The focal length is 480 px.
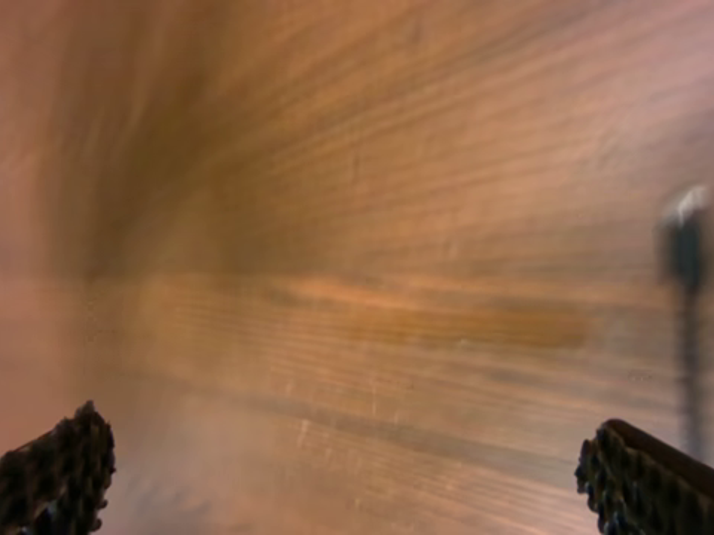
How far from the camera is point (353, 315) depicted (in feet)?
0.788

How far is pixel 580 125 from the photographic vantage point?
167 millimetres

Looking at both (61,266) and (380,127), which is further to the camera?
(61,266)

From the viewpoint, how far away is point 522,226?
18.5cm

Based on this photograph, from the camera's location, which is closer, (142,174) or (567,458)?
(567,458)

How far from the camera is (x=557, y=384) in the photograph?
186mm

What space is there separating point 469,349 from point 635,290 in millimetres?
69

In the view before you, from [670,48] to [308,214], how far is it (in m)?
0.163

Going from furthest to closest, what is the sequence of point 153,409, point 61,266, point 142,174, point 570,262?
point 61,266
point 153,409
point 142,174
point 570,262

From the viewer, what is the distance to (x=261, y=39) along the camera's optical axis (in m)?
0.250

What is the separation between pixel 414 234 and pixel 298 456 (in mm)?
154

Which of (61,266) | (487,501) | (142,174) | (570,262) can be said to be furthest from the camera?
(61,266)

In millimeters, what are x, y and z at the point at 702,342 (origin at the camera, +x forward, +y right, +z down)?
(155, 113, 25)

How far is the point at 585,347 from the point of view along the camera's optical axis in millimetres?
178

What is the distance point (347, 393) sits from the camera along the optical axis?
251 millimetres

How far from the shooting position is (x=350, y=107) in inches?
8.80

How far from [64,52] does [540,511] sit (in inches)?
17.36

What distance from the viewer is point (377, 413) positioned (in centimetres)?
24.1

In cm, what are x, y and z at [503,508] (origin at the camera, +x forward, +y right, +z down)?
(20.7, 6.3, 10.4)

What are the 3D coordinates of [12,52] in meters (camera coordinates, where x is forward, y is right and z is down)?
(0.429, -0.307, -0.192)

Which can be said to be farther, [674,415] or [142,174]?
[142,174]

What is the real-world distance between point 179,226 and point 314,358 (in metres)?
0.132

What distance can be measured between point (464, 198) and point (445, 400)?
90 millimetres
